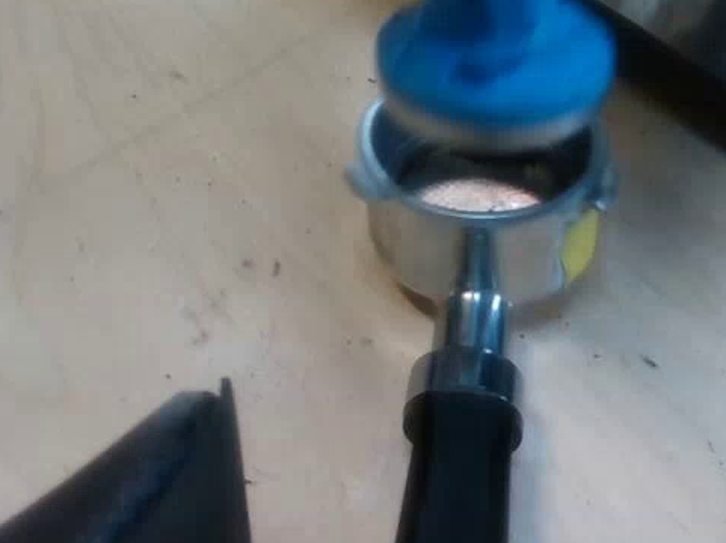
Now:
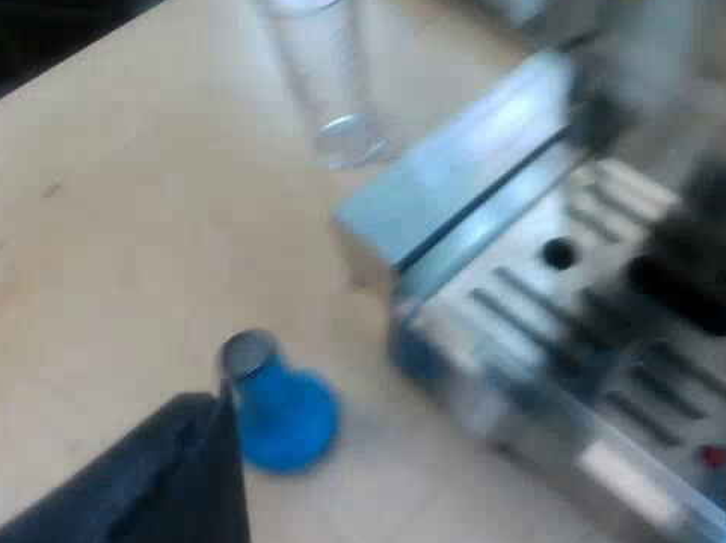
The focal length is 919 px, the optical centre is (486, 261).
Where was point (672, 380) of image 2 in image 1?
out of view
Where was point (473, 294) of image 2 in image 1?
out of view
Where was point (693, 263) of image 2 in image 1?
out of view
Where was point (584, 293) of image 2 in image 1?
out of view
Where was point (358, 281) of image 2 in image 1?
out of view
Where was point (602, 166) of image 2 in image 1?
out of view
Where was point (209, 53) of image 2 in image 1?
out of view
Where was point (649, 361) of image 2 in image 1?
out of view
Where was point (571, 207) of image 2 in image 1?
out of view
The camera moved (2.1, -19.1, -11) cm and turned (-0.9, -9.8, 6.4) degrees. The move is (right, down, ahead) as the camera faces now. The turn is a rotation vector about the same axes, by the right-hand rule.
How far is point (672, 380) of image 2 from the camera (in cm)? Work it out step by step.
In image 1: out of view, so can't triangulate
Depth ≈ 37.8 cm
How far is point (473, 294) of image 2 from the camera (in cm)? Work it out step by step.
In image 1: out of view, so can't triangulate
Depth ≈ 41.1 cm
